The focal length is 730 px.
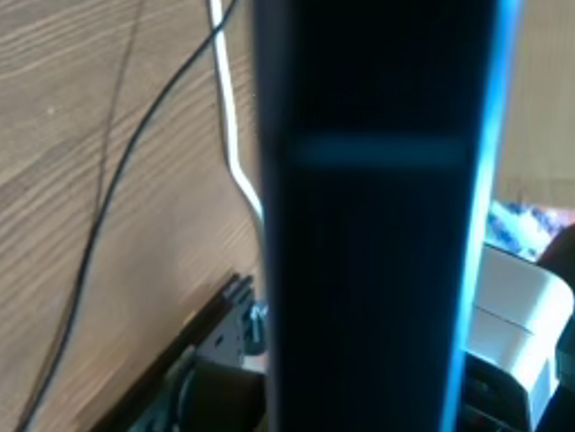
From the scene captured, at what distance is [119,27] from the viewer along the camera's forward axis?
48.8 cm

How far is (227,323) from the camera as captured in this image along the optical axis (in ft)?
2.14

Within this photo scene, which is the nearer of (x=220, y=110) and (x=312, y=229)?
(x=312, y=229)

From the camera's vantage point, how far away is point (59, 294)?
0.47m

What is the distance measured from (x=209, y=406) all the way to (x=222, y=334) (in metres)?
0.10

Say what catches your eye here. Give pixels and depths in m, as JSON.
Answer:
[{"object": "dark edge-on bar", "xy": [376, 119], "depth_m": 0.045}]

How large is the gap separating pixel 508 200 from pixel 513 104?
134 mm

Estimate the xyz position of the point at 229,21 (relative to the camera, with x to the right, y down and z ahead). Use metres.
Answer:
(-0.050, -0.169, 0.629)

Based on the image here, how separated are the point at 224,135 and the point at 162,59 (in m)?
0.12

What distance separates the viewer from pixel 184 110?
0.58 meters

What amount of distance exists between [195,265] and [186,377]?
101 mm

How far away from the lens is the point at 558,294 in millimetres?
146

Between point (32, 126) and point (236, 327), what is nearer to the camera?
point (32, 126)

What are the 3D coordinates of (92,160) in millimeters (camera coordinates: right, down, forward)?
(-126, -37, 478)

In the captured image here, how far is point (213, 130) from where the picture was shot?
0.63m

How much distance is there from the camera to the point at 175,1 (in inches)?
21.50

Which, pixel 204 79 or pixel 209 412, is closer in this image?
pixel 209 412

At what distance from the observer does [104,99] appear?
0.48m
